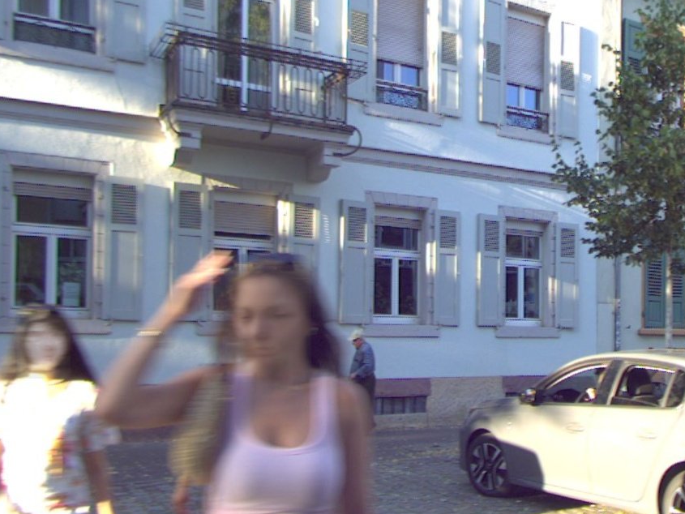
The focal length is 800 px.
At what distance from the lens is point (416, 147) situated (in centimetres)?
1364

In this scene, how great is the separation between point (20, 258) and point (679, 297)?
12.4m

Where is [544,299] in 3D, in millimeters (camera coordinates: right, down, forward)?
(3815, 767, 14700)

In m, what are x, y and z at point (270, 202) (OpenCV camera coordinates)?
(-1.07, -0.79, 12.70)

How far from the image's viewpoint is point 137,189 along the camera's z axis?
38.4 ft

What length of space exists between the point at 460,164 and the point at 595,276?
3.65m

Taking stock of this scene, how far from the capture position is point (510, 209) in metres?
14.5

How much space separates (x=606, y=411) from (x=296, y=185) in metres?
7.52

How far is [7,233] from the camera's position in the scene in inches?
443

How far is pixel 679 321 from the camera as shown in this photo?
631 inches

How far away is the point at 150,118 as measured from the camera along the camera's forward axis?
1183cm

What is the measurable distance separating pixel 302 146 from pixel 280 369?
10.9 meters

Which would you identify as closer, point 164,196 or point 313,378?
point 313,378

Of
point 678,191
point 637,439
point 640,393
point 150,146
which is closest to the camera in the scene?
point 637,439

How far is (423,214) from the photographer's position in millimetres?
13701

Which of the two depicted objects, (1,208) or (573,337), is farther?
(573,337)

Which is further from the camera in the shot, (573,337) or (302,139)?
(573,337)

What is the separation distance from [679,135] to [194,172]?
22.2 ft

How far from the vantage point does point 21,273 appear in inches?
472

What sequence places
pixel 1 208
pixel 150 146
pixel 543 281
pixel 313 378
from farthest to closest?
pixel 543 281
pixel 150 146
pixel 1 208
pixel 313 378

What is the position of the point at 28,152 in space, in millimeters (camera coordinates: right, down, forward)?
(-4051, -1278, 11186)

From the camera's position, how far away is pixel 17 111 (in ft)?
36.6

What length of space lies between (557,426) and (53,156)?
780cm
